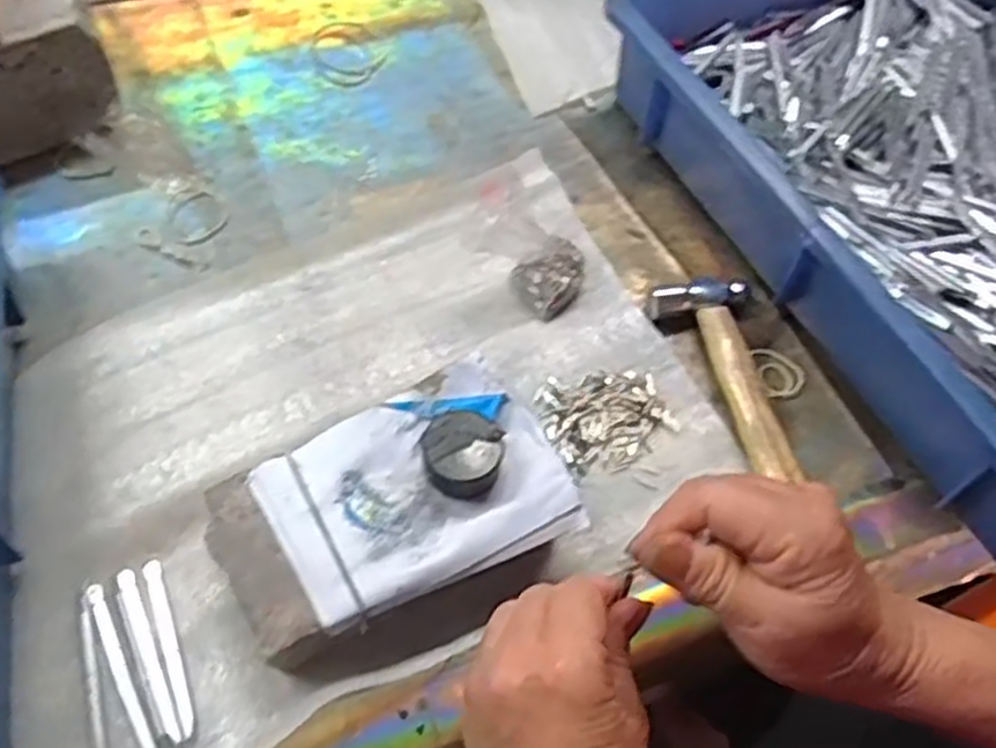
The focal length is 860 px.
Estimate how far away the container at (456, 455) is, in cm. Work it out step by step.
Edges: (463, 409), (462, 501)
True size ≈ 4.4 cm
Size in the image = √((463 − 462)² + (501 − 409)²) = 92 px
Distance = focal length × true size / size in the image = 860 × 4.4 / 92 = 41.1 cm
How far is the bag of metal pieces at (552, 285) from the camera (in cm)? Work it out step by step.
Edges: (520, 303), (582, 254)
True size ≈ 4.8 cm
Size in the image = √((582 − 520)² + (303 − 254)²) = 79 px
Distance = focal length × true size / size in the image = 860 × 4.8 / 79 = 52.3 cm
